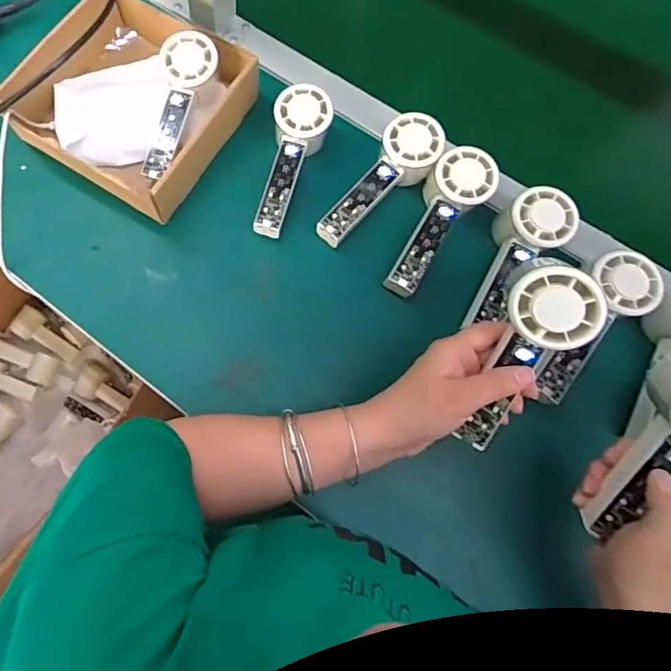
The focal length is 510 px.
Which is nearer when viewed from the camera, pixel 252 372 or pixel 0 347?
pixel 252 372

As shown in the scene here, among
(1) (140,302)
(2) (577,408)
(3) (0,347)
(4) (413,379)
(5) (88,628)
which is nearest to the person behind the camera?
(5) (88,628)

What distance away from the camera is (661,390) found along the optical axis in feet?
1.342

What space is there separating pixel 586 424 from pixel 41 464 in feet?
2.588

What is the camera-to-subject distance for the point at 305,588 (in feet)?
0.949

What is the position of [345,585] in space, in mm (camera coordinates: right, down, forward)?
(1, 130, 308)

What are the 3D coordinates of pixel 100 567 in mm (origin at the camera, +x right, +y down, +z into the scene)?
(-101, 96, 221)

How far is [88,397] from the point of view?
96.2 cm

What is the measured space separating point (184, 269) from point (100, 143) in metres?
0.165

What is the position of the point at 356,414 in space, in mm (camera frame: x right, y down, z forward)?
(12, 56, 421)

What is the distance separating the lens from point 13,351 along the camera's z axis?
36.99 inches

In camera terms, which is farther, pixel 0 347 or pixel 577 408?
pixel 0 347

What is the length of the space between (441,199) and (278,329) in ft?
0.653

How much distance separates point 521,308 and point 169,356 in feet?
0.999

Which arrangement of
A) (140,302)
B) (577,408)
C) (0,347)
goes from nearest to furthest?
1. (140,302)
2. (577,408)
3. (0,347)

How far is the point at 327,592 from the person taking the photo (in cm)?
29.7

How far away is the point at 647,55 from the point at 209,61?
0.785 metres

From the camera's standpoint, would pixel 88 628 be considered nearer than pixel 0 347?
Yes

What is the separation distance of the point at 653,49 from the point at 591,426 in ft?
2.302

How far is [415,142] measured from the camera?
482 millimetres

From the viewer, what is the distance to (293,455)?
411 millimetres

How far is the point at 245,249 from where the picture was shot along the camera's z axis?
19.23 inches

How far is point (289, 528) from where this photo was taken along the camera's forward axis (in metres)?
0.374
